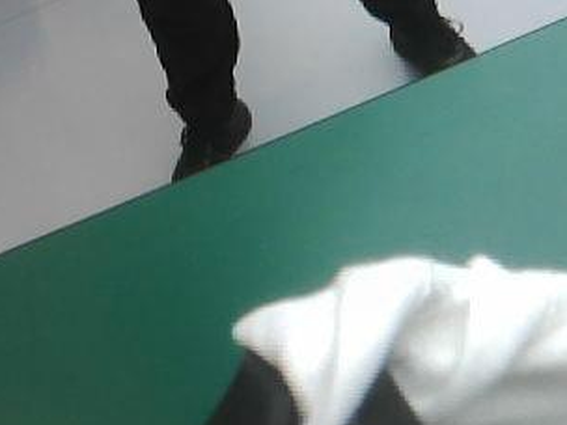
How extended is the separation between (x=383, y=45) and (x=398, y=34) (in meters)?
0.091

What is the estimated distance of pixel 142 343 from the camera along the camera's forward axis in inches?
23.18

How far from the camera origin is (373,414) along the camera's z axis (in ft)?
0.313

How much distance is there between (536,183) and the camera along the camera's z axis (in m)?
0.569

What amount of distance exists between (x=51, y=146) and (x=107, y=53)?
28.2 cm

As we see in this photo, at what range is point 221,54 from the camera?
1595mm

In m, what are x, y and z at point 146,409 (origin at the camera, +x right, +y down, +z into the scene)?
(-0.081, 0.116, 0.557)

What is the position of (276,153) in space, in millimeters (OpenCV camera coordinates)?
(-5, -42, 657)

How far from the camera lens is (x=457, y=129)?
0.617 m

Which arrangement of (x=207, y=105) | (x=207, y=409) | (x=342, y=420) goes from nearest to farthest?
(x=342, y=420), (x=207, y=409), (x=207, y=105)

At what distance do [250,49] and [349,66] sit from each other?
0.802 feet

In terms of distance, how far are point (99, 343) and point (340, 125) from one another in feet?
0.727

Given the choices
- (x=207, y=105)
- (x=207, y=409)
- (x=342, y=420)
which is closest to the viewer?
(x=342, y=420)

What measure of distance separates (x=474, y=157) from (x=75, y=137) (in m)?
1.468

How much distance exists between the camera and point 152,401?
56.0 cm

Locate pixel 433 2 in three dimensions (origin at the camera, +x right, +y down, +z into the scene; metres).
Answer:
(0.277, -0.387, 1.673)

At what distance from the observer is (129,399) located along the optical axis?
56.4 cm

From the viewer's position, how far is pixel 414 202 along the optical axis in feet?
1.936

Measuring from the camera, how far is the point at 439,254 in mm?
558

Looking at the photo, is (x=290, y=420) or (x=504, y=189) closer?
(x=290, y=420)

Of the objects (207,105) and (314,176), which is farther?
(207,105)

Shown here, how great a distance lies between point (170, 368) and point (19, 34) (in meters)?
1.861

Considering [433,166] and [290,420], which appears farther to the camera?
[433,166]
